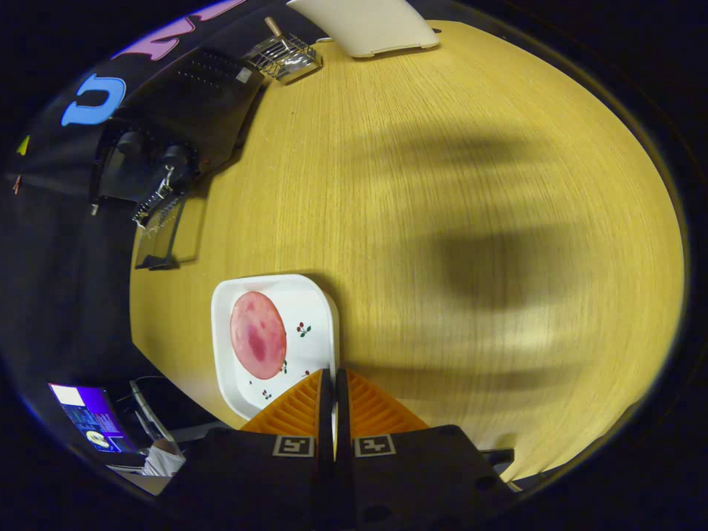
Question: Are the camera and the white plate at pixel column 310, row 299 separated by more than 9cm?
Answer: yep

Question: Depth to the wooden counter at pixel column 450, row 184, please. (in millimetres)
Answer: around 140mm

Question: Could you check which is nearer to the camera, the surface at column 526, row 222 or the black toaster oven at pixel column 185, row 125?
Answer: the surface at column 526, row 222

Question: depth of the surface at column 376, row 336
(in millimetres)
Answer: around 157mm

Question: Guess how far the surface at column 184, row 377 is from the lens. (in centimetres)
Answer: around 30.5cm

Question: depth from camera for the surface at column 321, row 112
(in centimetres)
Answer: around 20.0cm

